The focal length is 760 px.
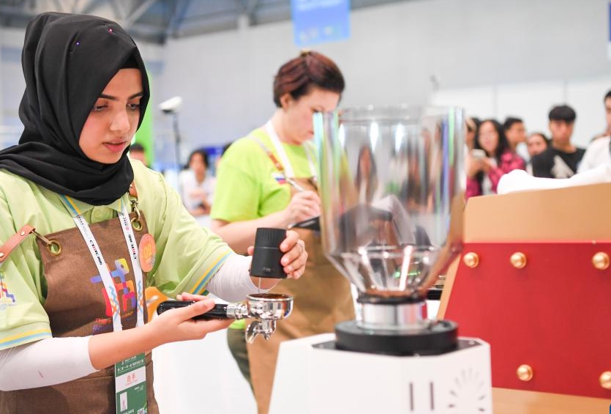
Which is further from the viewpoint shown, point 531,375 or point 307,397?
point 531,375

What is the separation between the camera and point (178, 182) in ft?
29.1

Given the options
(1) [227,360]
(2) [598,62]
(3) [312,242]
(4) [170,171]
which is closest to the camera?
(3) [312,242]

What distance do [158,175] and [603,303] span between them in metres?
0.92

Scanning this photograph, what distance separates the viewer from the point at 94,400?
134cm

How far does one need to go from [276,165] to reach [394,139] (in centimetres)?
134

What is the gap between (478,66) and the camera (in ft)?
43.2

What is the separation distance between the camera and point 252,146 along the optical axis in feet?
7.25

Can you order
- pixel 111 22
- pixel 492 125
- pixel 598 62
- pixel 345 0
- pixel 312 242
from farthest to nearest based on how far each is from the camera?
pixel 598 62
pixel 345 0
pixel 492 125
pixel 312 242
pixel 111 22

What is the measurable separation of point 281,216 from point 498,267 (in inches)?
38.0

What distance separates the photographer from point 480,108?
12.1m

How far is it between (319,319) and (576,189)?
113cm

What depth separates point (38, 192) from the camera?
1.32 meters

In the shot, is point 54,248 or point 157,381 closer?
point 54,248

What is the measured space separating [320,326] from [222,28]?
15.5 meters

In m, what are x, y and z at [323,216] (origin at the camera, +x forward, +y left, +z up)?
(0.92, -0.02, -0.01)

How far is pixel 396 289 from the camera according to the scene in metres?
0.91

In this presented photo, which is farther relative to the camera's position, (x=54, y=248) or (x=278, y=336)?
(x=278, y=336)

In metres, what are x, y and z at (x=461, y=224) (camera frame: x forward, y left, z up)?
(0.91, -0.18, -0.02)

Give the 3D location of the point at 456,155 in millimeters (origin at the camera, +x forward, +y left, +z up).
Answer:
(888, -174, 59)

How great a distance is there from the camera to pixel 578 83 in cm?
1148

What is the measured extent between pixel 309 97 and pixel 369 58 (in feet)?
41.7

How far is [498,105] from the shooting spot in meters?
12.0
